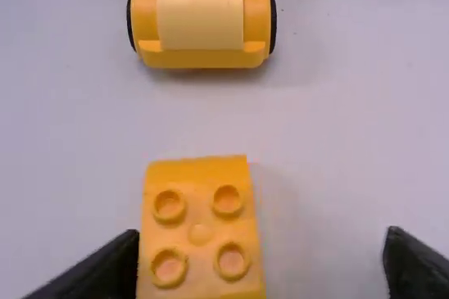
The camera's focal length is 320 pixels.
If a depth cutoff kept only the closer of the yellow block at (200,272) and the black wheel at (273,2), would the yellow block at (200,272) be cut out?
No.
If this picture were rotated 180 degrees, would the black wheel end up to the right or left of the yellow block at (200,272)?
Left.
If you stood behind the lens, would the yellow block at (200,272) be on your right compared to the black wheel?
No.
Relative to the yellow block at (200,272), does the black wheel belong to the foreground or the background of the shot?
The background.
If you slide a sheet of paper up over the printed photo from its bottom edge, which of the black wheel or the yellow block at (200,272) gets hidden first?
The yellow block.
